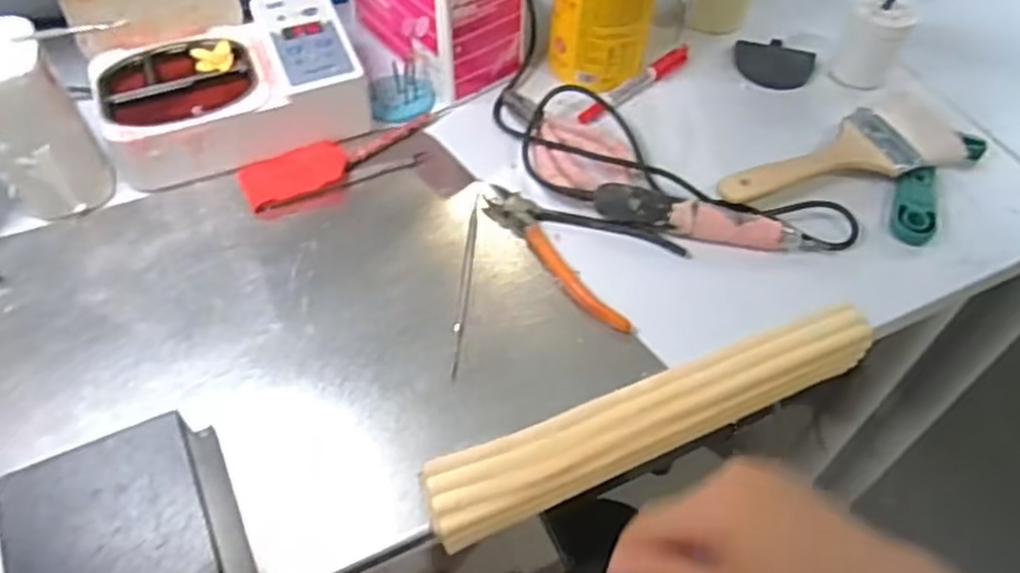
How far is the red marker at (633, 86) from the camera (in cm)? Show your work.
Opposite edges: (579, 123), (688, 51)
True size across the view ~ 11.2 cm
Size in the image = sqrt((688 - 579)**2 + (123 - 51)**2) = 131 px
Focal length ~ 760 px
Depth = focal length * true size / size in the image = 760 * 11.2 / 131 = 65.0 cm
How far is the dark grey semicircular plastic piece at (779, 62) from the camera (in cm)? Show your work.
Opposite edges: (732, 63), (816, 63)
True size across the view ~ 7.6 cm
Size in the image = 816 - 732 = 84 px
Depth = focal length * true size / size in the image = 760 * 7.6 / 84 = 68.8 cm
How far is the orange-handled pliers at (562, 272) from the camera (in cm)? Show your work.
Opposite edges: (487, 186), (633, 333)
True size across the view ~ 14.8 cm
Size in the image = sqrt((633 - 487)**2 + (333 - 186)**2) = 207 px
Depth = focal length * true size / size in the image = 760 * 14.8 / 207 = 54.3 cm
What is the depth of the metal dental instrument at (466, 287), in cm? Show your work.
Opposite edges: (477, 193), (454, 383)
True size across the view ~ 13.3 cm
Size in the image = sqrt((477 - 454)**2 + (383 - 193)**2) = 191 px
Depth = focal length * true size / size in the image = 760 * 13.3 / 191 = 52.9 cm
